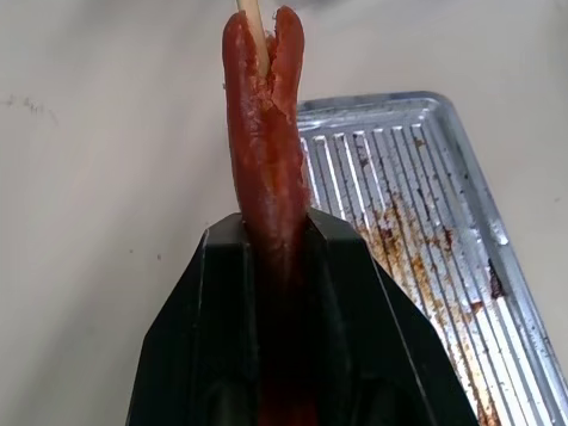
Measured from the camera, the closer of point (71, 209) and the sausage at (265, 162) is the sausage at (265, 162).
The depth at point (327, 14) is 31cm.
The distance between the camera and point (20, 323) comes out to 23cm.
Point (402, 125) sits 29cm from the camera.
Along the camera's viewing axis, point (425, 0) is 32cm out.
